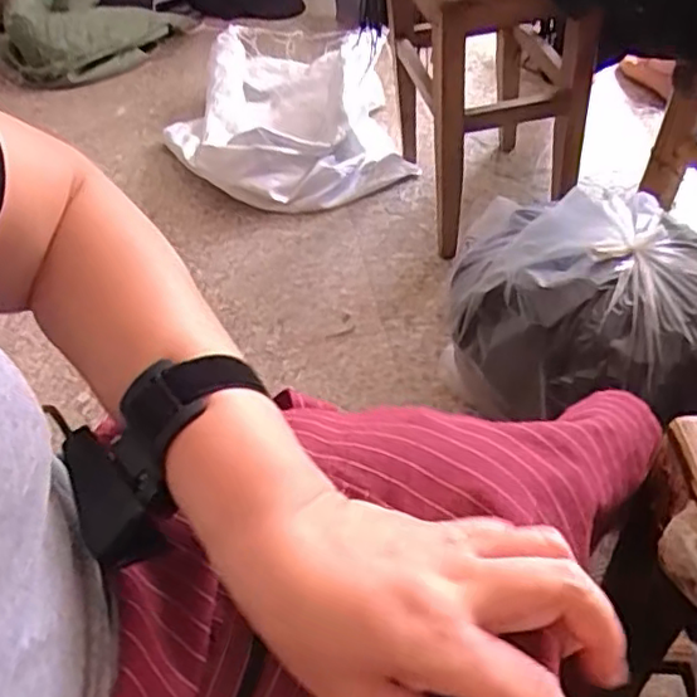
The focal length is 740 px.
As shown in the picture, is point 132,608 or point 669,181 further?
point 669,181

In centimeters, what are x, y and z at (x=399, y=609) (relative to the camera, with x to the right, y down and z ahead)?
(1.9, 9.6, 27.2)

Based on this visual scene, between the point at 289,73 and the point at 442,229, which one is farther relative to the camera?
the point at 289,73

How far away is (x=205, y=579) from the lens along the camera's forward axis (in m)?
0.36

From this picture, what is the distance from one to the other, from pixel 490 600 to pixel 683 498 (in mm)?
169

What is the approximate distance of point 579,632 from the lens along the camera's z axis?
0.29 meters

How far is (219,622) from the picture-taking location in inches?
14.23

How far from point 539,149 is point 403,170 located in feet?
0.85

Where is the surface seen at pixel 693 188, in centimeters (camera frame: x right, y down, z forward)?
(53.6, -24.9, 114.7)

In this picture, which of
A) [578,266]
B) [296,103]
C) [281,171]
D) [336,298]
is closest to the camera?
[578,266]

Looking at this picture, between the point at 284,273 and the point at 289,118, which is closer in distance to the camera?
the point at 284,273

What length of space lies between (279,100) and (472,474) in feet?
4.00

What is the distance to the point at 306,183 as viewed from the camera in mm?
1279

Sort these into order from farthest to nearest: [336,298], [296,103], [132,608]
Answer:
[296,103] > [336,298] > [132,608]

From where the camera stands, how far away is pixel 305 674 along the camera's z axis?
0.28 meters

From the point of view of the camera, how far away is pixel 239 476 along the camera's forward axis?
30.1 cm

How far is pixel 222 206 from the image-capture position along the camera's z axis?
1.33m

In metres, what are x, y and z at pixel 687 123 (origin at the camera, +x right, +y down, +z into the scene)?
(0.493, -0.326, 1.075)

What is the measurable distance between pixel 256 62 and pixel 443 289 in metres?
0.63

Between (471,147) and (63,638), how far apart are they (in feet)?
4.04

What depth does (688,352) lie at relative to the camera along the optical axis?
0.72 m

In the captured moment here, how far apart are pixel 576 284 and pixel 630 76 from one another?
2.988 feet

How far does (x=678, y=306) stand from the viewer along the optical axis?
73.0cm
